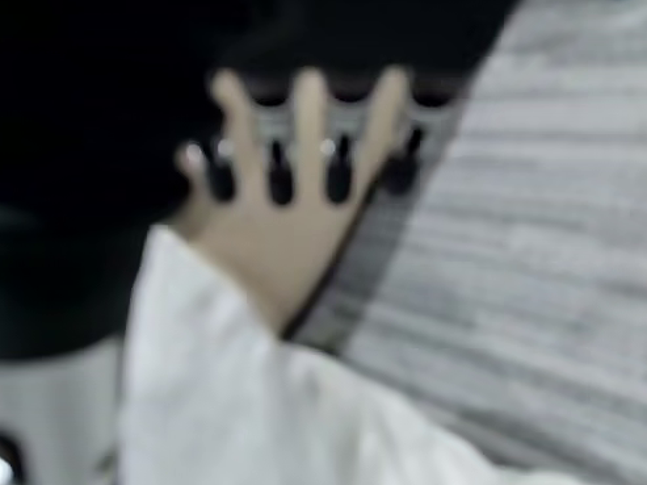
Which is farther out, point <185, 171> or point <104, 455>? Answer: Point <104, 455>.
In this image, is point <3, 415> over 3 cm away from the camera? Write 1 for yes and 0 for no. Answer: 1
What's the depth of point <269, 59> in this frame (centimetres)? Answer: 7.1 cm.
